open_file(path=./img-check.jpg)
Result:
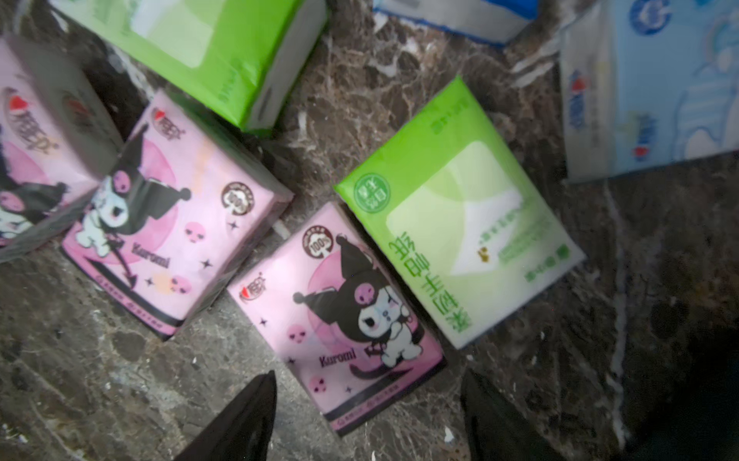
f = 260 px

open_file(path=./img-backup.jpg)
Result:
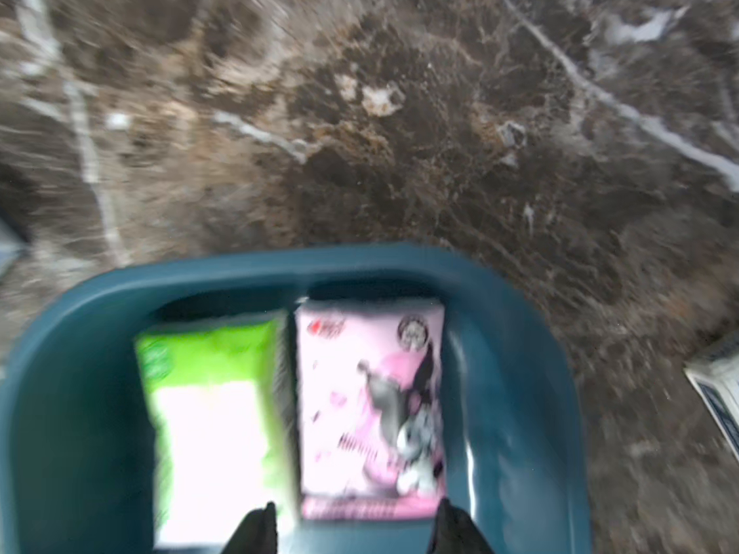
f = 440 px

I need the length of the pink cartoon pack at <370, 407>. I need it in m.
0.072 meters
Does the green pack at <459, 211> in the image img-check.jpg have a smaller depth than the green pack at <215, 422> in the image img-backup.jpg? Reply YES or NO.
YES
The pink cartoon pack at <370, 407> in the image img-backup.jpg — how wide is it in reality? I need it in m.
0.050 meters
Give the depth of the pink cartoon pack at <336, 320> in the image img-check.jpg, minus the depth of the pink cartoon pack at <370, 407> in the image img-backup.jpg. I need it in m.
-0.057 meters
